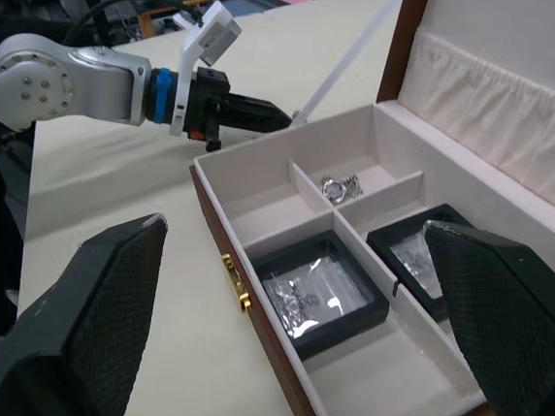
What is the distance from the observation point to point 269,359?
0.729 ft

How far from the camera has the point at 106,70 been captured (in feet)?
0.990

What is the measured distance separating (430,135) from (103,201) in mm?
288

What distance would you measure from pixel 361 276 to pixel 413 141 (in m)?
0.119

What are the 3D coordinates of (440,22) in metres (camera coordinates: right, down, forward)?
(0.120, -0.137, 0.278)

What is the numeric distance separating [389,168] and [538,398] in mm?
272

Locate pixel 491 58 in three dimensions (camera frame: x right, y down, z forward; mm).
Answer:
(141, -99, 249)

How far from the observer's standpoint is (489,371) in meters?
0.079

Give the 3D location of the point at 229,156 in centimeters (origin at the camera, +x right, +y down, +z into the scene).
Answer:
(-3.8, -4.0, 29.5)

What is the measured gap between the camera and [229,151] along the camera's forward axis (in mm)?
293

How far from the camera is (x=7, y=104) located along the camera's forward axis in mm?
283

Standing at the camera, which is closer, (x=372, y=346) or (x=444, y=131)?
(x=372, y=346)

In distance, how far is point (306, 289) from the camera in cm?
24.9

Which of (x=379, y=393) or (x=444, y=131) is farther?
(x=444, y=131)

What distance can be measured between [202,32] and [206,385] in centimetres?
25.9

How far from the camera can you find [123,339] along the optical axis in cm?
7.3

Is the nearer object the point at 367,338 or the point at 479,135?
the point at 367,338

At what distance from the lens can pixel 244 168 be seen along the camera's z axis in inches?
11.96

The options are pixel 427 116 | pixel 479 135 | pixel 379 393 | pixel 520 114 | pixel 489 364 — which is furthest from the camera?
pixel 427 116

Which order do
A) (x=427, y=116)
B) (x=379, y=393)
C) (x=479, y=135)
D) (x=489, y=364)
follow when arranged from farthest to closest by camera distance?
1. (x=427, y=116)
2. (x=479, y=135)
3. (x=379, y=393)
4. (x=489, y=364)

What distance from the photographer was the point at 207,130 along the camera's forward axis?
336mm

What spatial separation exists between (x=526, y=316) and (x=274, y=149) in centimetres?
25.1

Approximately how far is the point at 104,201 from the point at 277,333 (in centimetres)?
23.7
